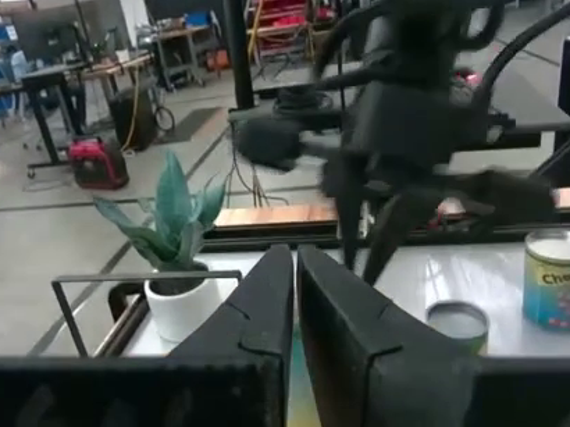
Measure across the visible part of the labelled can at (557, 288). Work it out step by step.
Real size: about 11.3 cm
Opposite edges: (555, 328), (561, 230)
Size in pixels = sqrt((561 - 555)^2 + (328 - 230)^2) = 98 px
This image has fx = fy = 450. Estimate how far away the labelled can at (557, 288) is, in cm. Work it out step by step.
Distance = focal length * real size / size in pixels = 450 * 11.3 / 98 = 51.9 cm
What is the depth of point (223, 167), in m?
3.75
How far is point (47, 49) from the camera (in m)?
4.17
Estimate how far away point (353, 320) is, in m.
0.07
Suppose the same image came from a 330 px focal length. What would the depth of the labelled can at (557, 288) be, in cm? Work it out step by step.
Distance = focal length * real size / size in pixels = 330 * 11.3 / 98 = 38.1 cm
